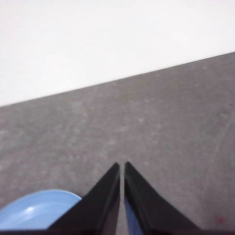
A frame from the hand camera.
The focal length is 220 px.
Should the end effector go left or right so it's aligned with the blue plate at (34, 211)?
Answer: Left
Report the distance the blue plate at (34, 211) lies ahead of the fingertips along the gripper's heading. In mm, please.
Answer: 161 millimeters
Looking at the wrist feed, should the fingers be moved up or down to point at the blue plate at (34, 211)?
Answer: Down
